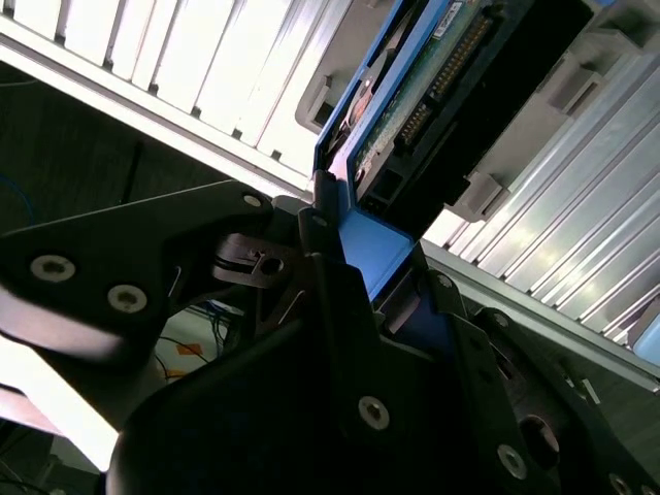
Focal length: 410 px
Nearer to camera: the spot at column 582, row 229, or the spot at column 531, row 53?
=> the spot at column 531, row 53
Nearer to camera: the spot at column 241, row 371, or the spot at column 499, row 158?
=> the spot at column 241, row 371
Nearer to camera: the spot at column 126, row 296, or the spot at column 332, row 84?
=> the spot at column 126, row 296
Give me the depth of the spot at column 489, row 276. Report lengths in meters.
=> approx. 0.449 m
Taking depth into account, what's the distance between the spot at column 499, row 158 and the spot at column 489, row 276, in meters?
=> approx. 0.141 m
